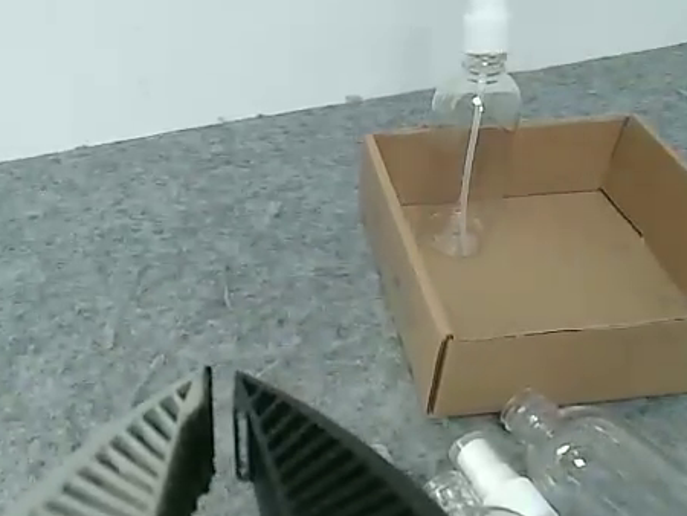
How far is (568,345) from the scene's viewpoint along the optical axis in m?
0.29

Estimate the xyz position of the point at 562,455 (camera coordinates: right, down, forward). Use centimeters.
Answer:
(9.0, 8.1, 29.0)

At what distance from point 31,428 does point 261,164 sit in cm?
24.5

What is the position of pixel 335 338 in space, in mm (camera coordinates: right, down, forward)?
(-4, 41, 349)

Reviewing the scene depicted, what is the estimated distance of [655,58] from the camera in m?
0.62

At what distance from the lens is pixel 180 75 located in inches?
20.19

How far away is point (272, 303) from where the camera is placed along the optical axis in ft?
1.21

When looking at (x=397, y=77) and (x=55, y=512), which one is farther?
(x=397, y=77)

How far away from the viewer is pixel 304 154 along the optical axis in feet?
1.62

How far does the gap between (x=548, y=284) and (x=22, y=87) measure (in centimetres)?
37.5

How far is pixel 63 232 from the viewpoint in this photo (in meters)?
0.41

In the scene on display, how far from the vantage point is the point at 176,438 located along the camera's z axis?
104 mm

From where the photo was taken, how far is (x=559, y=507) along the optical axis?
273mm

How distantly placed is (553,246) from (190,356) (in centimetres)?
22.3

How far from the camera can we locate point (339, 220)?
1.414ft

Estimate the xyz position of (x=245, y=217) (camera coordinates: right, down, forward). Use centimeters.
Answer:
(-6.2, -2.6, 43.2)

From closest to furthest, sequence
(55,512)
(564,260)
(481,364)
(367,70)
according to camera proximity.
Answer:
(55,512)
(481,364)
(564,260)
(367,70)

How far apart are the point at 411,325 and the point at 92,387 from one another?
0.505 ft

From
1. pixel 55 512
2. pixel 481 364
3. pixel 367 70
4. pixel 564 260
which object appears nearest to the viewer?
pixel 55 512

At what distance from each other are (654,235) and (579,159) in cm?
6.6

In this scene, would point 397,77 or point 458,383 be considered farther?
point 397,77

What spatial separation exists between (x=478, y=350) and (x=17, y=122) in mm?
381

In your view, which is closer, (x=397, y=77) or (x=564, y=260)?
(x=564, y=260)
